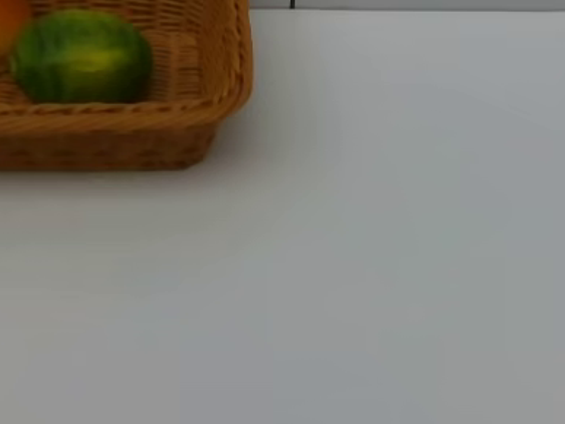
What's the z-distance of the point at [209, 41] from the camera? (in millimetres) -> 606 mm, roughly.
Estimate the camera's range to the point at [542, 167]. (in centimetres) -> 56.1 cm.
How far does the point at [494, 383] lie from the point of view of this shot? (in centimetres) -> 44.1 cm, roughly.
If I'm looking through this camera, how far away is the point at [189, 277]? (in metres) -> About 0.486 m.
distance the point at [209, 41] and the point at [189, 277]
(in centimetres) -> Close to 19.4 cm.
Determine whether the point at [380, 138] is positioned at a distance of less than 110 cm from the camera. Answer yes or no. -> Yes
